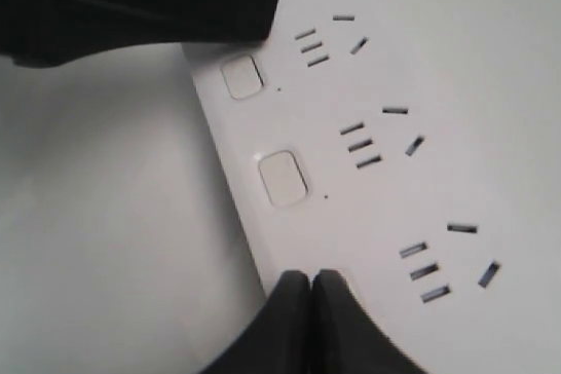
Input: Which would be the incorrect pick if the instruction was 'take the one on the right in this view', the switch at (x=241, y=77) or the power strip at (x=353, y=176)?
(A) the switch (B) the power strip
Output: A
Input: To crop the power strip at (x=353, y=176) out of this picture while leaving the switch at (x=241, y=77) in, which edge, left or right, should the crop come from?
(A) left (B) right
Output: B
